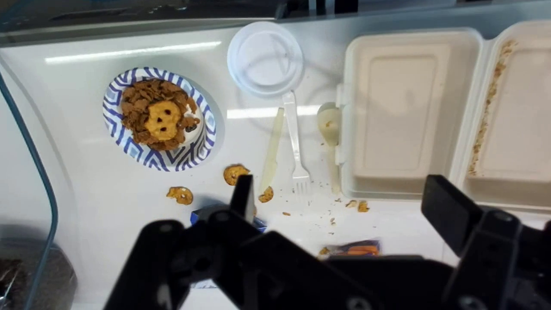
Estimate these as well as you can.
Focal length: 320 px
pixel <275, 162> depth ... 0.473 meters
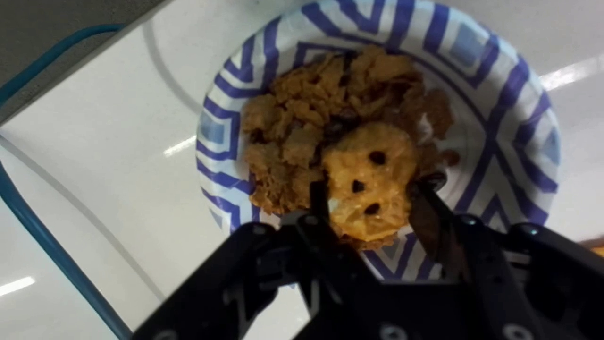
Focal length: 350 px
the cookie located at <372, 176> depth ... 0.156 meters
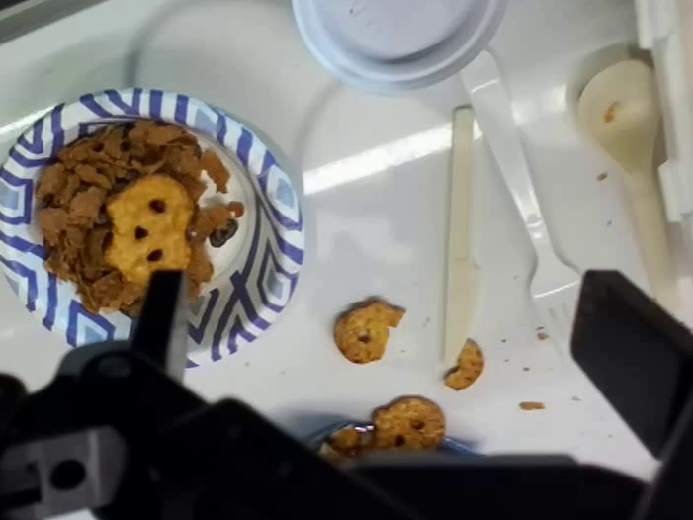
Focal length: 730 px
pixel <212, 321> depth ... 0.374 meters
